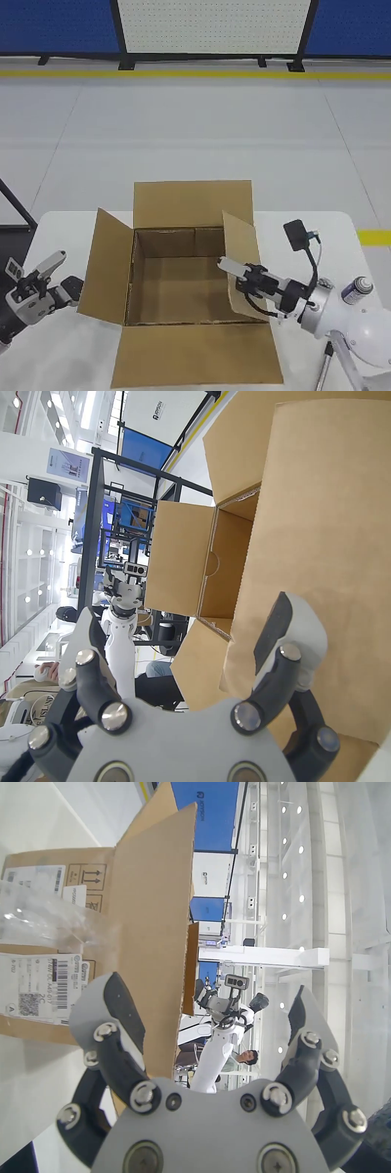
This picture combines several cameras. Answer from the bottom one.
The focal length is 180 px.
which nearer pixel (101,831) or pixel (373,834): Pixel (101,831)
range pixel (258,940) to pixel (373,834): 4.2 metres
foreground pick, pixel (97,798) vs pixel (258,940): Pixel (97,798)
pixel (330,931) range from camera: 4.5 metres
